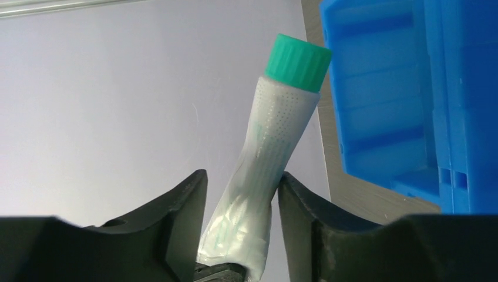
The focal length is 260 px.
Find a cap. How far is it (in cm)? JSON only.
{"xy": [299, 59], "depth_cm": 10.4}
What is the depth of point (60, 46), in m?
0.61
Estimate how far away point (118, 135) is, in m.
0.65
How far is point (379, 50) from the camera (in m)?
0.30
